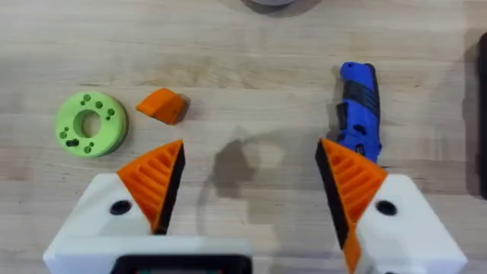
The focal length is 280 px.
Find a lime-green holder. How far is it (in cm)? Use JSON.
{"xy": [90, 124], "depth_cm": 38.5}
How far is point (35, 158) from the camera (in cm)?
38.3
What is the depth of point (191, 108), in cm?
38.7
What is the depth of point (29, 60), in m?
0.396
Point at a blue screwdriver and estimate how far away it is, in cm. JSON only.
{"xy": [359, 110], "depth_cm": 34.7}
